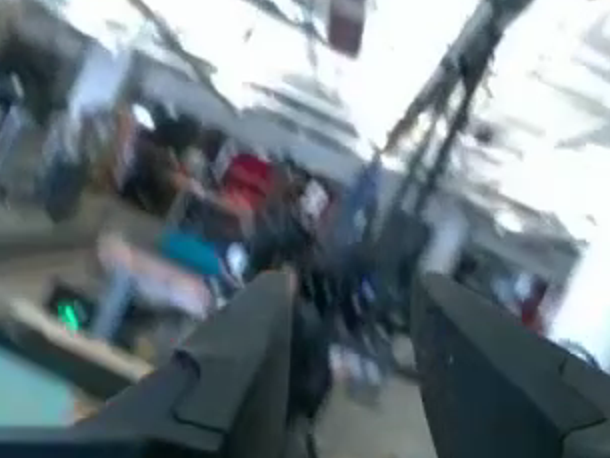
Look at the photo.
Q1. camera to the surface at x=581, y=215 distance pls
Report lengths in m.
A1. Approx. 4.07 metres

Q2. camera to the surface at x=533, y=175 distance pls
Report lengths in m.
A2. Approx. 4.12 metres

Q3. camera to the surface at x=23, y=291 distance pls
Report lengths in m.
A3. Approx. 3.38 metres

